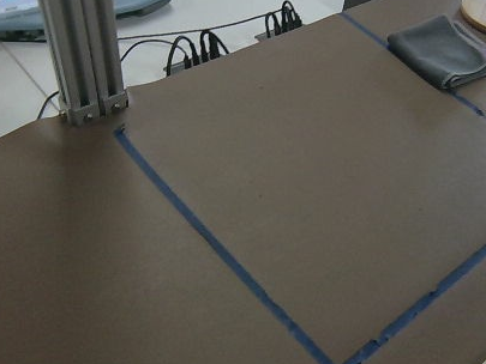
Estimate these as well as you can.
the spot at (81, 176) depth estimate	0.57 m
the spot at (417, 85) distance from lens	0.72 m
depth gap the spot at (299, 96) vs the spot at (365, 231)	0.13 m
depth margin the spot at (250, 21) over the spot at (169, 321)	0.49 m
viewer distance to the spot at (410, 9)	0.84 m
3D dist the spot at (81, 176) to the spot at (417, 85)	0.43 m
the spot at (410, 9) ↔ the spot at (299, 96) distance	0.30 m
